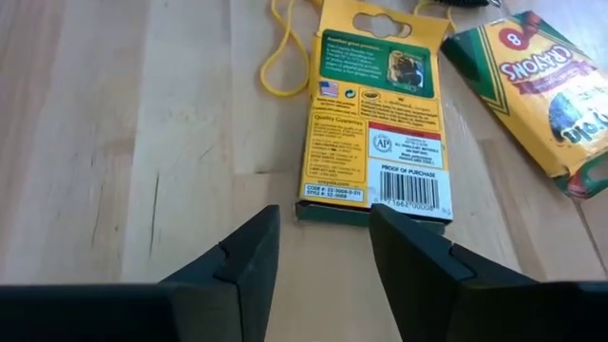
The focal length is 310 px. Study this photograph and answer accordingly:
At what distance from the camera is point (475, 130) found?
170mm

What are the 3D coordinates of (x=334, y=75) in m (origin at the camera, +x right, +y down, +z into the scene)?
(0.016, -0.048, 0.156)

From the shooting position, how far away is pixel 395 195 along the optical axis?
0.447ft

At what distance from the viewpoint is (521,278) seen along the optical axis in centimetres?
6.1

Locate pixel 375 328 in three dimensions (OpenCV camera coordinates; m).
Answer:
(0.030, 0.065, 0.128)

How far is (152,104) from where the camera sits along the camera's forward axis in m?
0.154

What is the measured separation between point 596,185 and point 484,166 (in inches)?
2.04

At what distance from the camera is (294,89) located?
0.545 ft

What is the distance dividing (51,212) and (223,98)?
3.58 inches

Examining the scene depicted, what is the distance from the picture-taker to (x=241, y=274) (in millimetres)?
60

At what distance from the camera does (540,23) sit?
0.193m

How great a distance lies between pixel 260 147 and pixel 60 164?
0.090 m

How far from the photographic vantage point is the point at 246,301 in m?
0.062

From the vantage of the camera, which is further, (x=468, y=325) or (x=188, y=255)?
(x=188, y=255)

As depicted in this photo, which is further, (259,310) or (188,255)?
(188,255)

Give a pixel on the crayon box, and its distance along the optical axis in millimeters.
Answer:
(377, 125), 148 millimeters

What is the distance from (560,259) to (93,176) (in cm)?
22.3

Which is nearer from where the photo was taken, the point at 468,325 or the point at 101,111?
the point at 468,325
